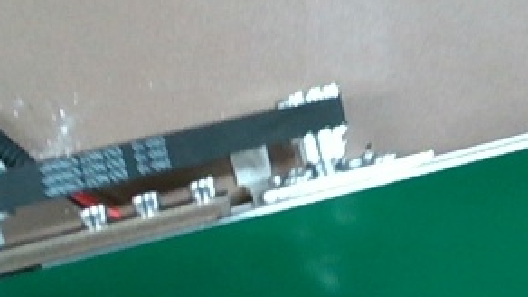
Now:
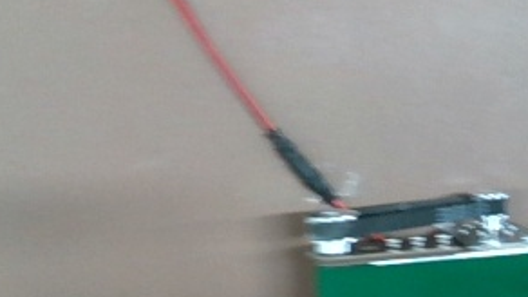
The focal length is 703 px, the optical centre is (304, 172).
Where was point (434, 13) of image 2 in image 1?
out of view
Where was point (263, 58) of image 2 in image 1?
out of view
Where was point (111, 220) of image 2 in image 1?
out of view
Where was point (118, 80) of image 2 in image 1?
out of view
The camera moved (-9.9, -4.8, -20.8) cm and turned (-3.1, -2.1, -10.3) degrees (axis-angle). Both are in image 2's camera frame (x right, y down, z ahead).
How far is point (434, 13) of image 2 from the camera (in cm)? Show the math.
Same point in image 1: out of view, so can't triangulate
Depth ≈ 43.9 cm
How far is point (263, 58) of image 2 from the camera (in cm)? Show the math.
Same point in image 1: out of view, so can't triangulate
Depth ≈ 43.3 cm
